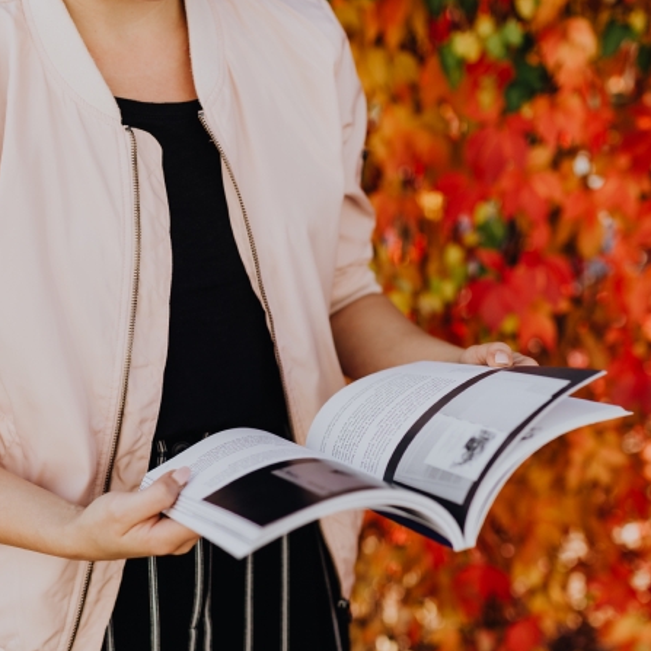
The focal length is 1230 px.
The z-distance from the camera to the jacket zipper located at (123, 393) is 44.0 in.
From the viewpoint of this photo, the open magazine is 41.8 in away.
